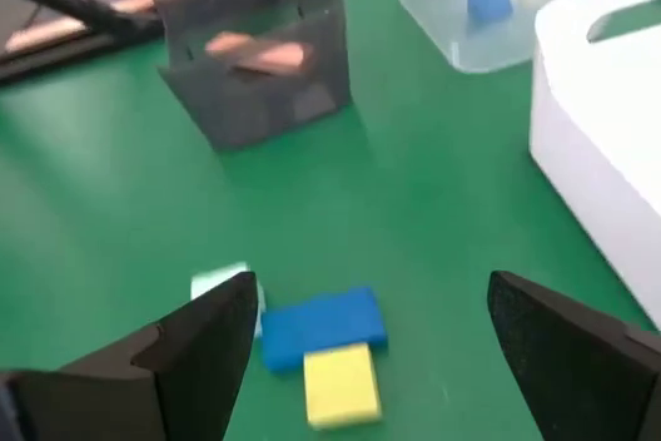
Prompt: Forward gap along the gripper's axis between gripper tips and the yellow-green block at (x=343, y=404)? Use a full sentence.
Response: To be level with the yellow-green block at (x=343, y=404), the gripper must still advance 4.2 cm.

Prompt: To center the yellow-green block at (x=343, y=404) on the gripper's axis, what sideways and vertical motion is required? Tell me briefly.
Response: Shift 0.6 cm to the left and 8.4 cm down.

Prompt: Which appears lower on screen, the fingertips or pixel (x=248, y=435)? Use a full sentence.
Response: Pixel (x=248, y=435) is lower in the picture.

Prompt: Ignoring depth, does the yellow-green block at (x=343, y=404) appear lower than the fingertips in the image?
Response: Yes.

